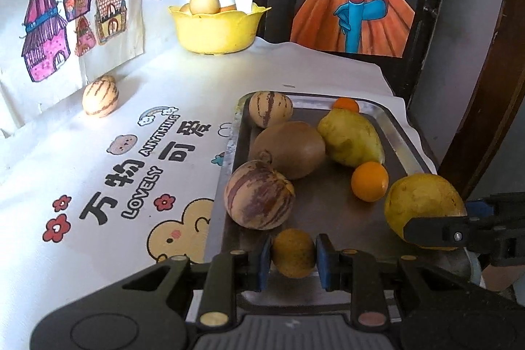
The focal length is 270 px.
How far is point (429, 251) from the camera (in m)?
0.190
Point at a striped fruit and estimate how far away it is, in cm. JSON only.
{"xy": [259, 196], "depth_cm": 16.5}
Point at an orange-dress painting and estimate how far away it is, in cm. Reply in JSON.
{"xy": [354, 11], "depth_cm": 85.2}
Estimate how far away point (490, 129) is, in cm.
72.2
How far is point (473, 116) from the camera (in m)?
0.826
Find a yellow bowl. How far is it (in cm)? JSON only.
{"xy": [231, 31], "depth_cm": 44.1}
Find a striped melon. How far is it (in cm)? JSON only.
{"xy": [100, 95], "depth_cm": 25.7}
